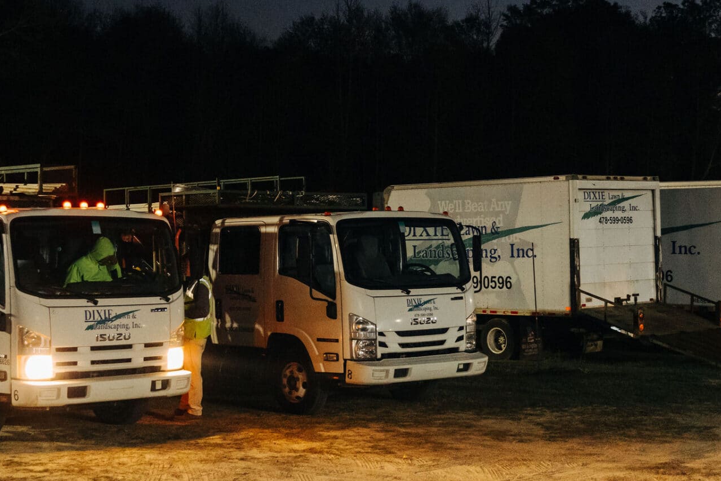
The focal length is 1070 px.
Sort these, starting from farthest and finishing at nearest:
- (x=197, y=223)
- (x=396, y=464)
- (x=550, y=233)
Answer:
(x=550, y=233), (x=197, y=223), (x=396, y=464)

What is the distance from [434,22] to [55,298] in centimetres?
4507

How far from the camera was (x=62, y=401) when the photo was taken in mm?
9635

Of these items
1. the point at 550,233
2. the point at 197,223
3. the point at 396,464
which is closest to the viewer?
the point at 396,464

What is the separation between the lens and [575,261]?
53.5ft

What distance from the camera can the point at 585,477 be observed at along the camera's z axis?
29.5ft

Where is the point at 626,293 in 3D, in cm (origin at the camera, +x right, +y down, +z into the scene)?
(423, 84, 1728)

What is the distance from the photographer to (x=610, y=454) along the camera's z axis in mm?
9969

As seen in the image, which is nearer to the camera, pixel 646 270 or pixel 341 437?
pixel 341 437

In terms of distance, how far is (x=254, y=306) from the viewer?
1265 centimetres

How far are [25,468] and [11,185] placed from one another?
3824 mm

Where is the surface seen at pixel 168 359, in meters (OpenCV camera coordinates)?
(-1.87, 1.16, 10.45)

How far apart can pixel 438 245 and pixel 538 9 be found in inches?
1860

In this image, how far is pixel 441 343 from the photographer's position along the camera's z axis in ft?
39.6

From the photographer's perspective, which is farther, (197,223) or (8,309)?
(197,223)

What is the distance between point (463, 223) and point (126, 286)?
27.9ft

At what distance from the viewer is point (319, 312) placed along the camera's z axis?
11810 millimetres

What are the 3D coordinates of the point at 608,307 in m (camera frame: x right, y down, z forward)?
(3.81, 1.03, 16.72)

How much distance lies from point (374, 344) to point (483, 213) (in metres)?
6.42

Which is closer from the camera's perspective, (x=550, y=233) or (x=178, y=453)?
(x=178, y=453)

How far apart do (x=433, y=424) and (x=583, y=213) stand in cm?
605

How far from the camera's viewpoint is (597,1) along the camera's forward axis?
2254 inches

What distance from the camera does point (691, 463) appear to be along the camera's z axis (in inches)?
375
